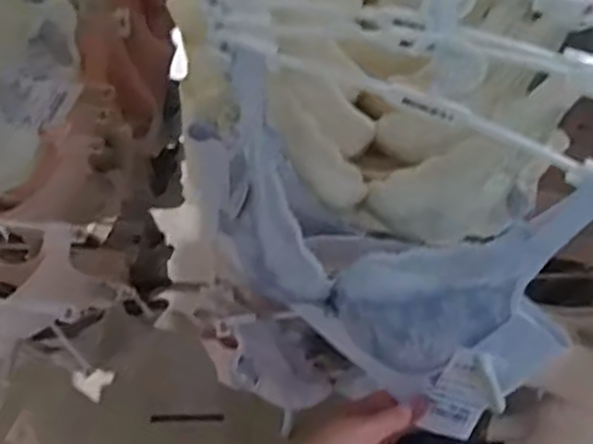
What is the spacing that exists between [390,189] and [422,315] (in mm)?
98

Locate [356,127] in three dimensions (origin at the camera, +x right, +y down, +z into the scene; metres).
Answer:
(0.045, -0.071, 0.556)

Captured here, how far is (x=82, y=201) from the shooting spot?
2.883 ft

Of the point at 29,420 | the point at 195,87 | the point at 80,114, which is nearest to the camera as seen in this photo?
the point at 195,87

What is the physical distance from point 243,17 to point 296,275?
0.606 ft

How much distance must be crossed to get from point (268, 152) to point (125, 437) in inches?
46.04

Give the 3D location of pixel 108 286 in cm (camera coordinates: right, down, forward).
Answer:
(-22.1, 7.5, 87.0)

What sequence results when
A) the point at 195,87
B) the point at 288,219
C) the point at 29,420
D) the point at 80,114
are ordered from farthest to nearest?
the point at 29,420
the point at 80,114
the point at 195,87
the point at 288,219

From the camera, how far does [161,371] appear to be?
1.543 m

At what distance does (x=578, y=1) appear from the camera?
0.501 m

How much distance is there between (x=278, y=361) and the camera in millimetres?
754

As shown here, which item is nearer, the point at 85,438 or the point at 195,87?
the point at 195,87

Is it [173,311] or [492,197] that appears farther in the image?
[173,311]

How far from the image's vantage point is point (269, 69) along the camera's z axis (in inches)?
18.12

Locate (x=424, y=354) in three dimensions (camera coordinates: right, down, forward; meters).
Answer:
(0.095, 0.098, 0.547)

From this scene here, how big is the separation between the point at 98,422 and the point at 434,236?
115.0 centimetres

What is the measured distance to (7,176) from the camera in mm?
623

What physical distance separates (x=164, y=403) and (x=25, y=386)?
0.940 feet

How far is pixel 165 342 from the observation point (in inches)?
60.95

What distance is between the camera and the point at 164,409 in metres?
1.526

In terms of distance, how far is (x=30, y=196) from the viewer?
807mm

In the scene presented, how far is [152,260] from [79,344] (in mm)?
190
